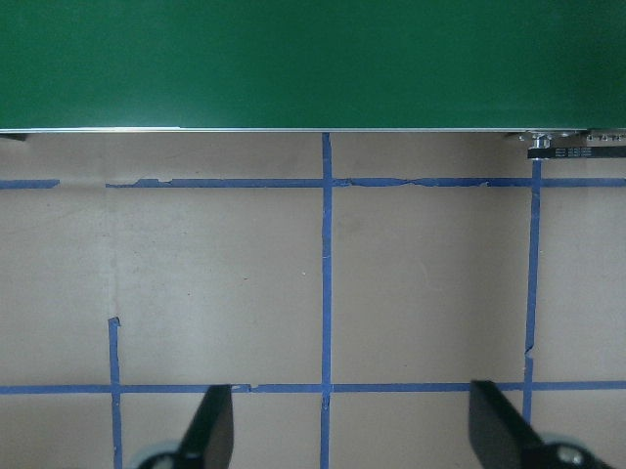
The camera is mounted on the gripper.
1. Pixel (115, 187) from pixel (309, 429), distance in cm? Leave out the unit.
36.1
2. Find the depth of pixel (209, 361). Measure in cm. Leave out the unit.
53.0
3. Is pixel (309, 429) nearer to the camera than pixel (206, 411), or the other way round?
pixel (206, 411)
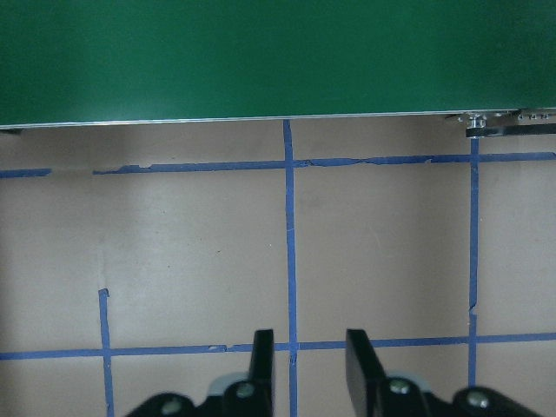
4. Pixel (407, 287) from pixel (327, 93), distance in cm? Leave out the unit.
27.3
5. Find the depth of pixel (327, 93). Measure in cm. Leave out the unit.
43.7
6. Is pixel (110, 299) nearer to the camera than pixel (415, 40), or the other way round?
pixel (415, 40)
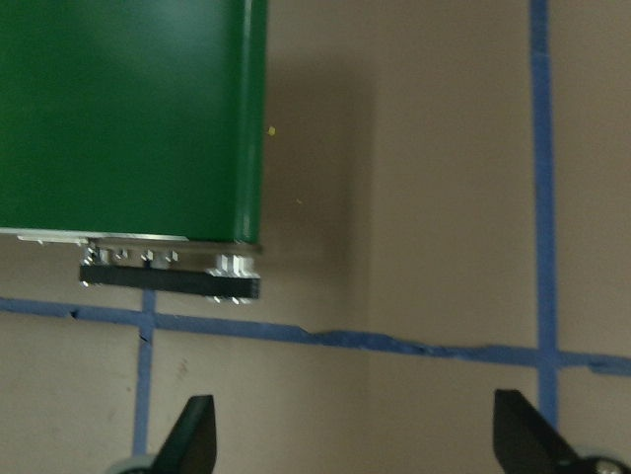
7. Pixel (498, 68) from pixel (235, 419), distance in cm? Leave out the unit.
26.3
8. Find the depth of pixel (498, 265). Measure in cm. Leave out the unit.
25.3
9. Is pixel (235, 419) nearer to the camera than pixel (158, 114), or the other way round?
pixel (158, 114)
